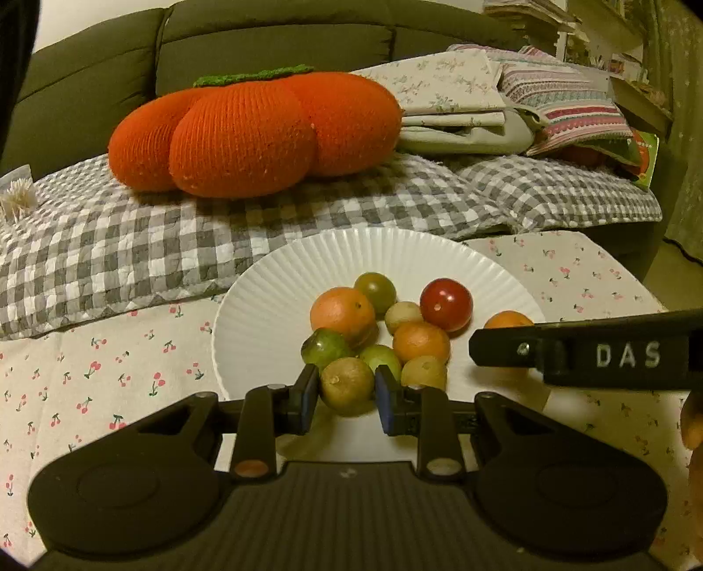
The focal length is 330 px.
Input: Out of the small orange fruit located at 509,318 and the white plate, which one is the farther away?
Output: the white plate
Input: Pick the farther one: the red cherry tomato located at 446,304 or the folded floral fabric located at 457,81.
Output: the folded floral fabric
